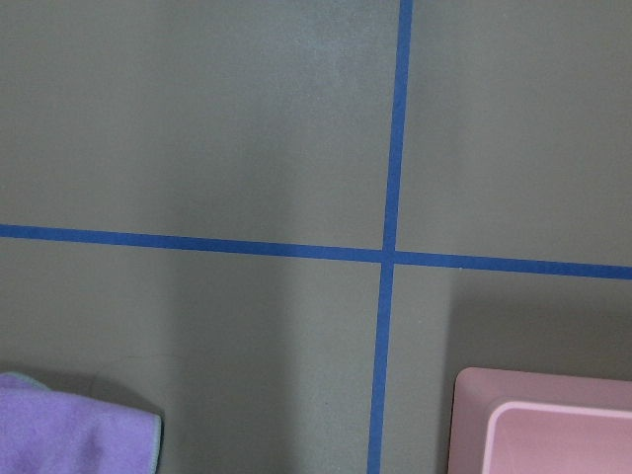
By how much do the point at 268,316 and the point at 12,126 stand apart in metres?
0.260

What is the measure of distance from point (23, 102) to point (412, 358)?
37.6 cm

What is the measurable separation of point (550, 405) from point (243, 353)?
0.717ft

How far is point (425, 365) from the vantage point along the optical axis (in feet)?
1.175

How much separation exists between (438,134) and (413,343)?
0.165 m

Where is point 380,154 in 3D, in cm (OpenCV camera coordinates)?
(5.0, -6.4, 36.1)

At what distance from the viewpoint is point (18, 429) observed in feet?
1.147

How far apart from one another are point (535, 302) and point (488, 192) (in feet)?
0.308

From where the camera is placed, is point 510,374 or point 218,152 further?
point 218,152

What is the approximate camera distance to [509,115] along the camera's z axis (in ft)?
1.172

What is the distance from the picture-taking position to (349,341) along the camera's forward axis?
36.1 centimetres

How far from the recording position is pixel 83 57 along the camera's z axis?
37.0cm

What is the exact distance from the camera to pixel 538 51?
357 mm

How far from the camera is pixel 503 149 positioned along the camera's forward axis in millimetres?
357

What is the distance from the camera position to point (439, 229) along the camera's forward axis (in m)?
0.359

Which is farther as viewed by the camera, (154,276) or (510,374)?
(154,276)

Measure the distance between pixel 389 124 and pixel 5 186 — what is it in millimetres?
315

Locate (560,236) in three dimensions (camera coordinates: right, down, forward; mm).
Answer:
(189, 1, 355)

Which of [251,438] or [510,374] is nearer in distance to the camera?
[510,374]

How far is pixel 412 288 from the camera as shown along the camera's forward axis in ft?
1.178

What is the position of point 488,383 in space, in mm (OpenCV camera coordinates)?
(113, 98, 303)
